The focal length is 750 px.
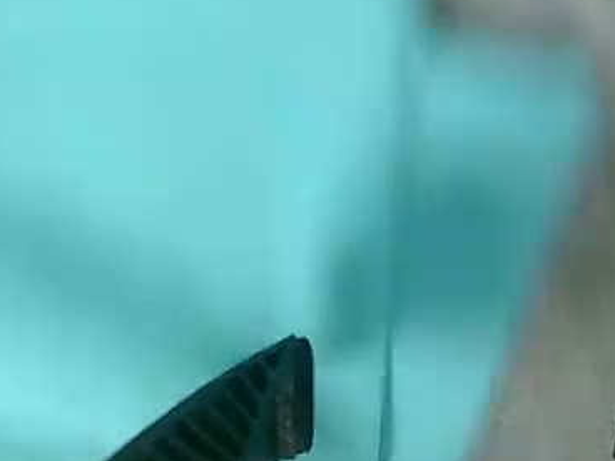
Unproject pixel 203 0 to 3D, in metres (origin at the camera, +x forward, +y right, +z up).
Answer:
(0.138, -0.019, 0.041)

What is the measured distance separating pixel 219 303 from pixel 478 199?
6.1cm

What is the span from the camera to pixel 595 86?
0.453ft

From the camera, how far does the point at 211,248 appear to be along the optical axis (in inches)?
6.40

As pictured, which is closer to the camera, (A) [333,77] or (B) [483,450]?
(A) [333,77]

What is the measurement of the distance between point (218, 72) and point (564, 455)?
0.401 ft

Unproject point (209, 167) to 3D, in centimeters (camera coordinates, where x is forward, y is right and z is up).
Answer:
(15.4, -2.0, 1.3)

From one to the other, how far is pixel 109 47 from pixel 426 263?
0.248 feet

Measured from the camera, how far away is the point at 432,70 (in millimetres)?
140

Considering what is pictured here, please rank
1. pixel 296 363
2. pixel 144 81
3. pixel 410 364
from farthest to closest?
pixel 410 364, pixel 144 81, pixel 296 363

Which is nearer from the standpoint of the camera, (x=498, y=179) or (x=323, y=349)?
(x=498, y=179)

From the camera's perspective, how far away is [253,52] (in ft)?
0.465

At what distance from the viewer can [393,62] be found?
0.460 ft

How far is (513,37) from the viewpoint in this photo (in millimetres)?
136

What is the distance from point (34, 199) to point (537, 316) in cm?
11.0

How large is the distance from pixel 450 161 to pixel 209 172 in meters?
0.048

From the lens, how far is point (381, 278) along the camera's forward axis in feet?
0.531

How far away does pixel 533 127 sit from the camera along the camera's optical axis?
0.143m

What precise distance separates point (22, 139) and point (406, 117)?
76 millimetres

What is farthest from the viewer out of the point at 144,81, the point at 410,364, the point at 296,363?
the point at 410,364

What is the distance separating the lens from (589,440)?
0.177 metres

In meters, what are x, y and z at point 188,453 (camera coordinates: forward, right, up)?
(0.099, -0.015, -0.029)
